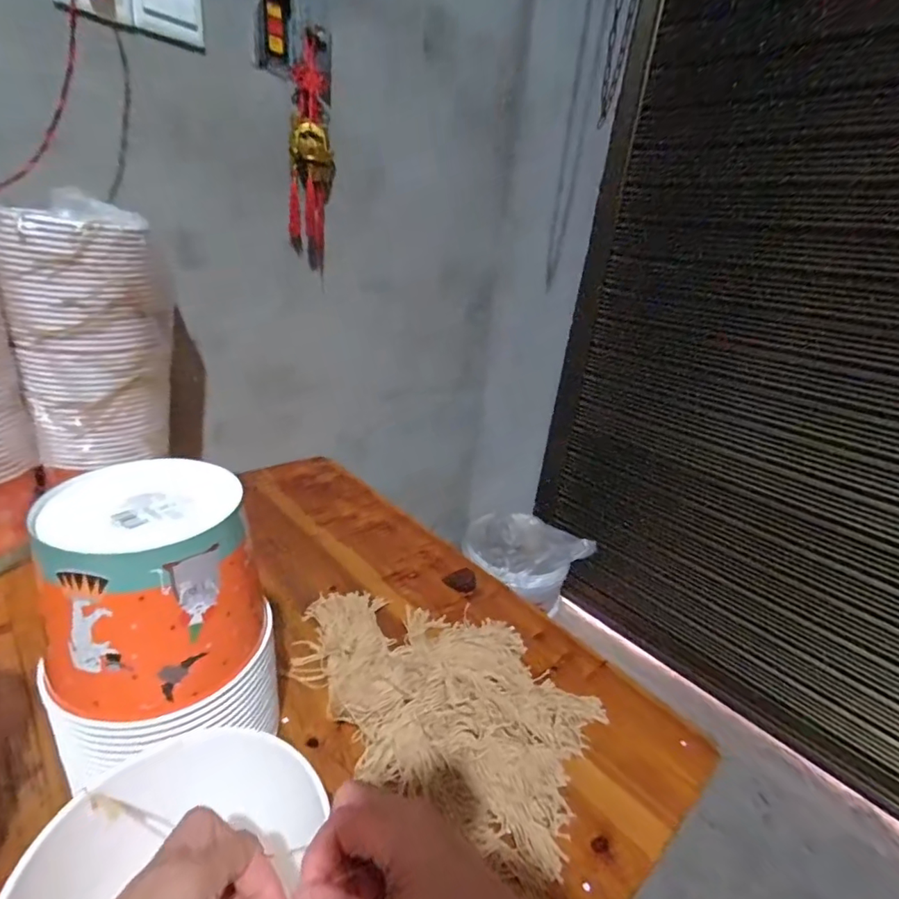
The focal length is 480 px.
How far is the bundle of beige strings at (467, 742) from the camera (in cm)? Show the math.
Edges: (305, 612), (567, 786)
Real size ≈ 34.6 cm
Size in the image = √((567 − 305)² + (786 − 612)²) = 315 px
Distance = focal length × real size ÷ size in the image = 480 × 34.6 ÷ 315 = 52.7 cm
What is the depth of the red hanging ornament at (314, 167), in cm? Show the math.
Edges: (312, 26), (312, 270)
Real size ≈ 42.2 cm
Size in the image = 270 − 26 = 244 px
Distance = focal length × real size ÷ size in the image = 480 × 42.2 ÷ 244 = 83.0 cm
